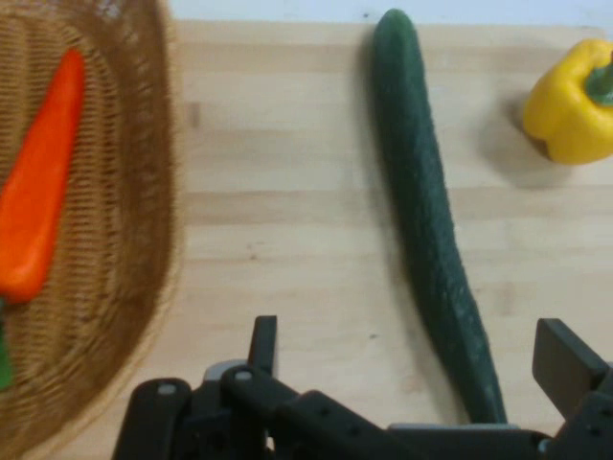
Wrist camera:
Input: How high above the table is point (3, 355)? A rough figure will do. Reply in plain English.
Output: Its height is 0.02 metres.
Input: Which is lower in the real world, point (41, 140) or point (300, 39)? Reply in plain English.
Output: Point (300, 39) is lower.
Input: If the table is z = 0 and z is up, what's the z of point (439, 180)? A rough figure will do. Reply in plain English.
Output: It's 0.04 metres up.
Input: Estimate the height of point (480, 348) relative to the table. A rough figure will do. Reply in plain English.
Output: It's 0.03 metres up.
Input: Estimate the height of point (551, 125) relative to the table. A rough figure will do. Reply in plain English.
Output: Its height is 0.04 metres.
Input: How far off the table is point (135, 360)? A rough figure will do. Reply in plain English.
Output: It's 0.07 metres up.
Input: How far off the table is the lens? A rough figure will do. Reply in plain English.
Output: The camera is at 0.39 metres.
